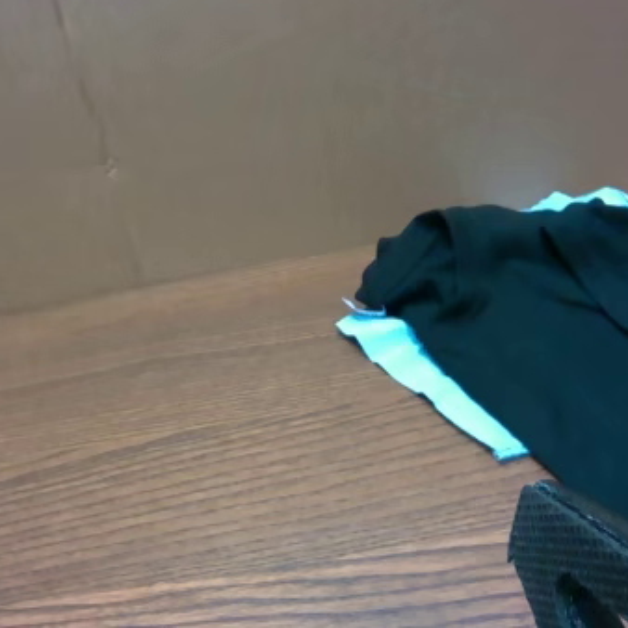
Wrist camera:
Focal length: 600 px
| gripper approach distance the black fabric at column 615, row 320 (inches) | 10.3 |
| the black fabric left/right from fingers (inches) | 9.3 right |
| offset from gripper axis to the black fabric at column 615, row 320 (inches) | 9.3 right; 3.9 down |
